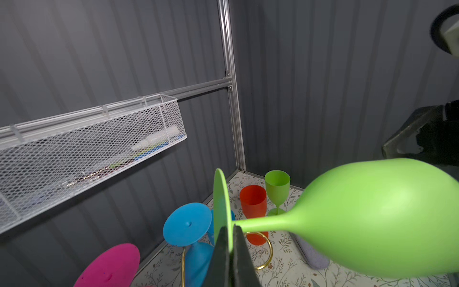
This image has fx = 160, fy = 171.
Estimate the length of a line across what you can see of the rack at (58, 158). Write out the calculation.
True span ≈ 16.5 cm
Edge pixels: (62, 114), (97, 184)
Span in the image = √((97 - 62)² + (184 - 114)²) = 78 px
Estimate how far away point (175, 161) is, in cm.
60.4
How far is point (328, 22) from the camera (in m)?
0.49
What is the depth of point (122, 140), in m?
0.38
